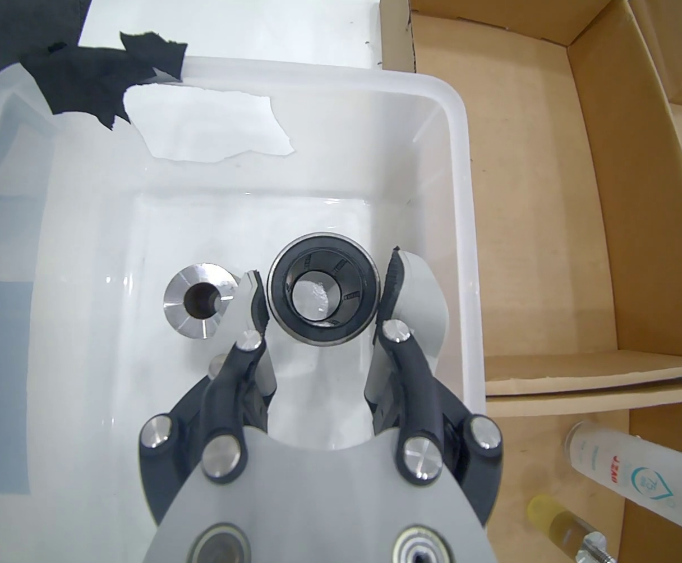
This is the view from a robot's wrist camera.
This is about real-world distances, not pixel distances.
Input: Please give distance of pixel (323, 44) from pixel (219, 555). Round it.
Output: 30 cm.
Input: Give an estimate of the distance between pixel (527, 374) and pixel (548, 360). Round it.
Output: 6 cm.
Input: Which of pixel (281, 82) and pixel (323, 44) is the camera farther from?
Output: Pixel (323, 44).
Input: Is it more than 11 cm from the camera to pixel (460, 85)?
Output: Yes.
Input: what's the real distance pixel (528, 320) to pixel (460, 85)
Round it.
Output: 21 cm.
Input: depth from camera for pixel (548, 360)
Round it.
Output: 19 cm.
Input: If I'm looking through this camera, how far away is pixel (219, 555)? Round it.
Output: 4 cm.
